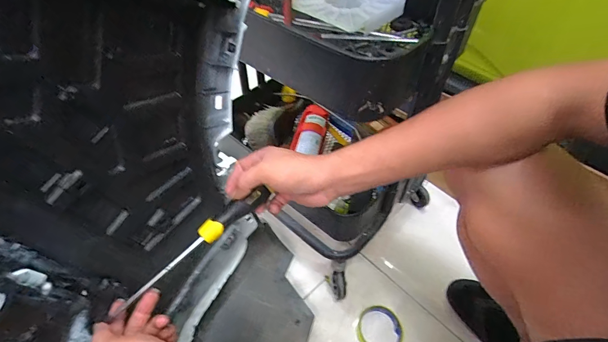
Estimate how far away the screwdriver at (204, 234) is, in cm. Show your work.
Edge pixels: (108, 314), (269, 188)
Real size across the line of sight ~ 25.2 cm
Size in pixels = sqrt((269 - 108)**2 + (314 - 188)**2) = 204 px
Focal length ~ 330 px
Distance = focal length * real size / size in pixels = 330 * 25.2 / 204 = 40.8 cm
